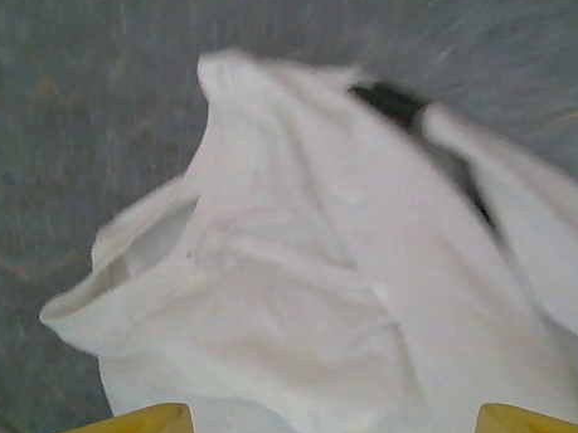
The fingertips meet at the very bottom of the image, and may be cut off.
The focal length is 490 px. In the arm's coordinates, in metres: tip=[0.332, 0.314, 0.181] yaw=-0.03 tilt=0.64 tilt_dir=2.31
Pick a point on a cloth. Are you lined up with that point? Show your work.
Cloth: pixel (304, 322)
Where the gripper would land if lowered straight down: (466, 326)
Error right in the picture ≈ -0.086 m
Error up in the picture ≈ -0.008 m
Picture right, in the arm's axes = (cos(yaw), sin(yaw)) = (cos(-0.03), sin(-0.03)) = (1.000, -0.030)
Picture up, in the arm's axes = (-sin(yaw), cos(yaw)) = (0.030, 1.000)
Move = error right × picture right + error up × picture up = -0.086 × (1.000, -0.030) + (-0.008) × (0.030, 1.000) = (-0.086, -0.005) m
Target = tip + move = (0.332, 0.314) + (-0.086, -0.005) = (0.246, 0.309) m
Distance to move = √((-0.086)² + (-0.005)²) = 0.086 m
Lined up (within 0.02 m)? 0.086 ≥ 0.02, so no
